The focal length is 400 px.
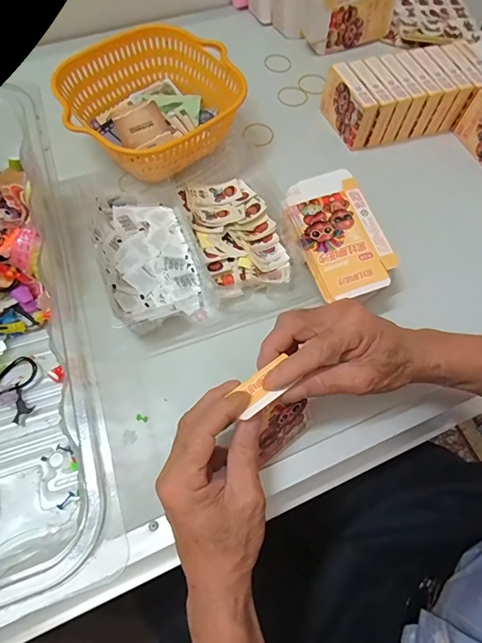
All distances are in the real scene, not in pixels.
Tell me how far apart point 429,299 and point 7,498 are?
620mm

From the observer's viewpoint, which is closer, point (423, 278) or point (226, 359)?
point (226, 359)

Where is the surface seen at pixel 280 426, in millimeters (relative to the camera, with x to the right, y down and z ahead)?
(35, 92, 352)

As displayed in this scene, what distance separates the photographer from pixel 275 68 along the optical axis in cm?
64.5

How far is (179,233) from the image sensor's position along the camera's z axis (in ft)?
1.571

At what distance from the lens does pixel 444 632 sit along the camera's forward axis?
10.77 inches

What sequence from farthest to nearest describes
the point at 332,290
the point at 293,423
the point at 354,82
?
the point at 354,82 > the point at 332,290 > the point at 293,423

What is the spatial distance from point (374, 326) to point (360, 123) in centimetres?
34.3

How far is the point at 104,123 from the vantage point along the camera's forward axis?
1.750 feet

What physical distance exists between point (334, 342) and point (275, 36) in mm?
632

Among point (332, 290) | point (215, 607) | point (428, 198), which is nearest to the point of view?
point (215, 607)

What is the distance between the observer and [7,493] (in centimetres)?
36.0

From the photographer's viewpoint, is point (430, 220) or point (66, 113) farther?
point (430, 220)

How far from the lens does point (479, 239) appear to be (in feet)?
1.903

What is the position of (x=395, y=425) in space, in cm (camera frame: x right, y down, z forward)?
(15.5, 10.5, 40.2)

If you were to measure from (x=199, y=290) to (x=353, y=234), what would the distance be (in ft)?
0.580

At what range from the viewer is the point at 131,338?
1.357 feet

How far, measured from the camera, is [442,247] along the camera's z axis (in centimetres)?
61.3

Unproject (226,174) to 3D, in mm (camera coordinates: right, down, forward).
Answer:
(-19, -187, 510)

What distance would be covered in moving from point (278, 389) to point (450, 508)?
0.268 meters

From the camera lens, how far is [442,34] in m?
0.702

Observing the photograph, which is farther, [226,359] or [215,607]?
[226,359]

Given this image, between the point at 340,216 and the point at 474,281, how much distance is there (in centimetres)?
30.1
